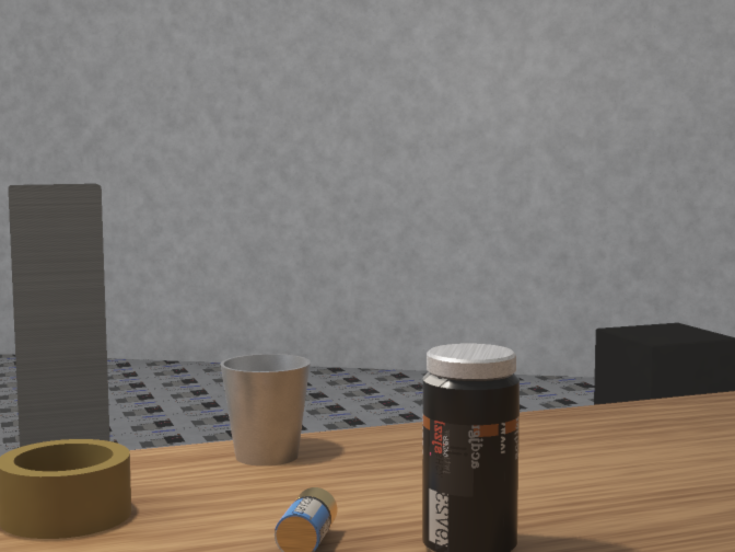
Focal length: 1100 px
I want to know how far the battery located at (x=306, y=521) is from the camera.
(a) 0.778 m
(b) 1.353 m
a
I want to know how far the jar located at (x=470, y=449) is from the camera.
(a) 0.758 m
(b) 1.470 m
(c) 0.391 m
a
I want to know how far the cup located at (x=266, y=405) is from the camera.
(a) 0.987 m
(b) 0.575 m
a
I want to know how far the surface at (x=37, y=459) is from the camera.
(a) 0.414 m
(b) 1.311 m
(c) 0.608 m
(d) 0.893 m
d
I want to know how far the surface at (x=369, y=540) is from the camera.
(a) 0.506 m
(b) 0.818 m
b
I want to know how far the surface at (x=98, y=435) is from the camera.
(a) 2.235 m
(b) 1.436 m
a
